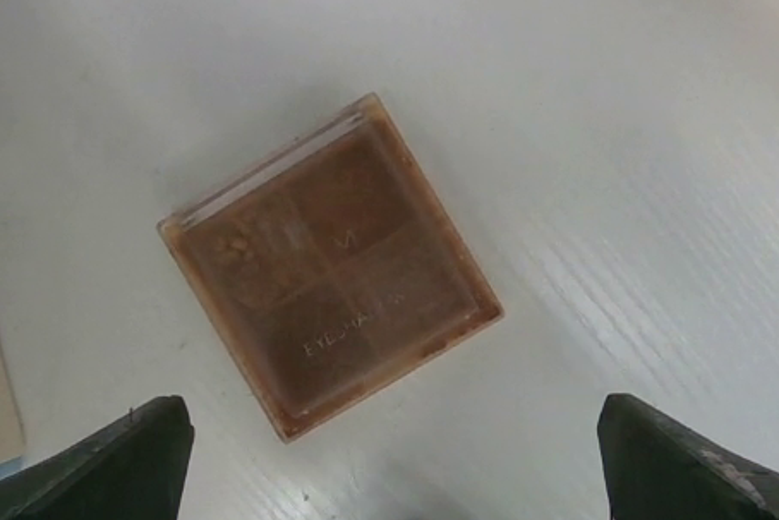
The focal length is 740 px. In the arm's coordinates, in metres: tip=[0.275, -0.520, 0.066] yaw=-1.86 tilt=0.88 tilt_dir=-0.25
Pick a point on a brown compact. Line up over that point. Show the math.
Brown compact: pixel (323, 256)
Spot straight below the gripper: (405, 386)
Gap right in the image ≈ -0.021 m
Gap up in the image ≈ 0.035 m
Image right, in the arm's axes = (cos(yaw), sin(yaw)) = (cos(-1.86), sin(-1.86)) = (-0.285, -0.958)
Image up, in the arm's axes = (-sin(yaw), cos(yaw)) = (0.958, -0.285)
Move = gap right * image right + gap up * image up = -0.021 * (-0.285, -0.958) + 0.035 * (0.958, -0.285) = (0.040, 0.010) m
Target = tip + move = (0.275, -0.520) + (0.040, 0.010) = (0.315, -0.510) m
Distance to move = sqrt(0.040^2 + 0.010^2) = 0.041 m
Lined up before the move (within 0.02 m)? 0.041 >= 0.02, so no
